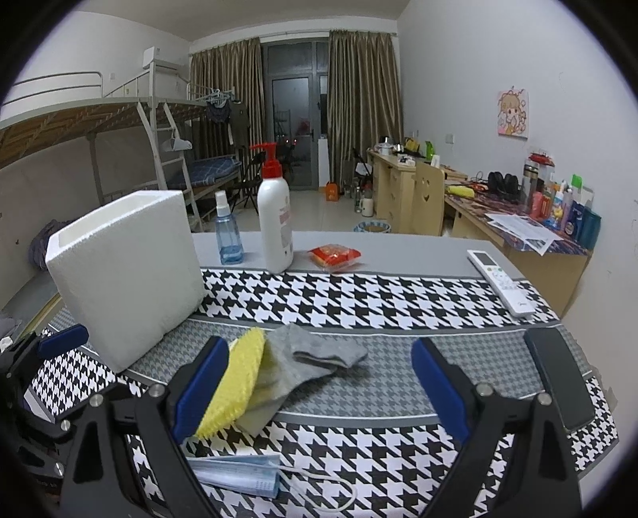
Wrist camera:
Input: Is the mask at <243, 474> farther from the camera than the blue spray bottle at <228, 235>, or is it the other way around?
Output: The blue spray bottle, it's more distant.
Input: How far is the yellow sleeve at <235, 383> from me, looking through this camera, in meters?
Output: Estimated at 0.161 meters.
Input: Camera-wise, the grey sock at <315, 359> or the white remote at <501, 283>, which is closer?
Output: Closer: the grey sock
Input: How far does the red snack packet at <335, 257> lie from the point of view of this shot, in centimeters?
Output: Roughly 38.2 centimeters from the viewpoint.
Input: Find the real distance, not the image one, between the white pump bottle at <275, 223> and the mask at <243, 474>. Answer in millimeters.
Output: Around 309 millimeters.
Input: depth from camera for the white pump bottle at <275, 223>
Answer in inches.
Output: It's roughly 13.6 inches from the lens.
